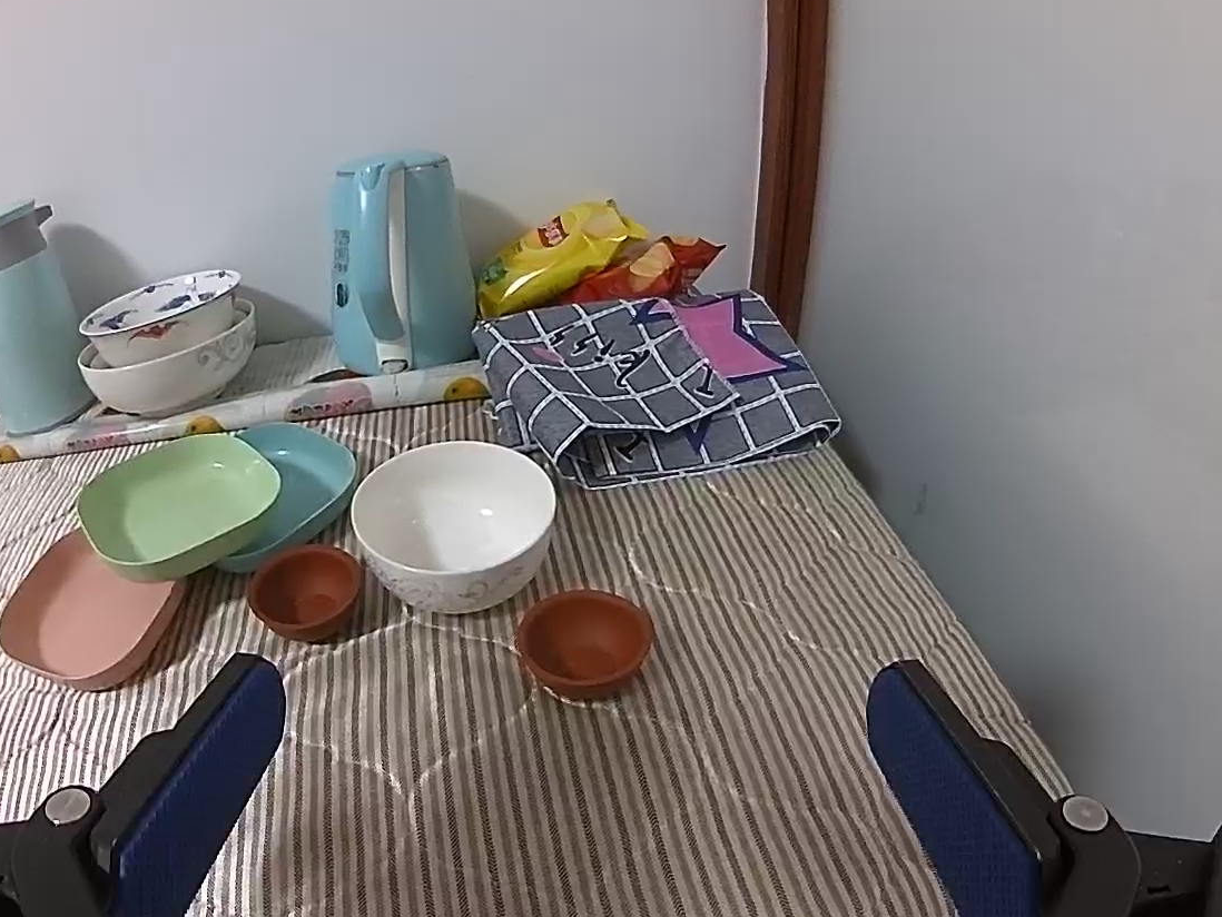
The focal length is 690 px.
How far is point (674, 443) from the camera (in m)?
0.534
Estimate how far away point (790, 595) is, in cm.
42.1
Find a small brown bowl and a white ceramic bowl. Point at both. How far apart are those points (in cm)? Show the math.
Small brown bowl: at (584, 643), depth ≈ 37.8 cm
White ceramic bowl: at (454, 523), depth ≈ 44.3 cm
Difference in the image plane ≈ 10.5 cm
Depth difference = 44.3 - 37.8 = 6.5 cm
Total distance = sqrt(difference in the image plane^2 + depth difference^2) = sqrt(10.5^2 + 6.5^2) = 12.3 cm
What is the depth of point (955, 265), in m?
0.509
